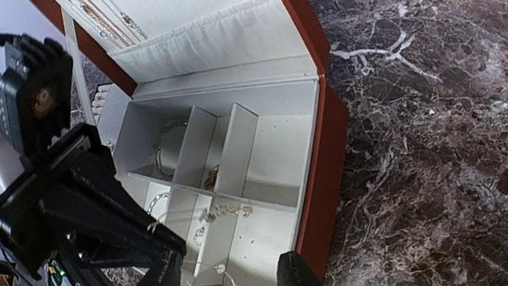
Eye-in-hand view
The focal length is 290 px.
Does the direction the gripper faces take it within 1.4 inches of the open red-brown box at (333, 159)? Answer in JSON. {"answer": false}
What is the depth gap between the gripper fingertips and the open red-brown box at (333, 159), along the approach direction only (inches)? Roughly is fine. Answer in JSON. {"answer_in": 4}
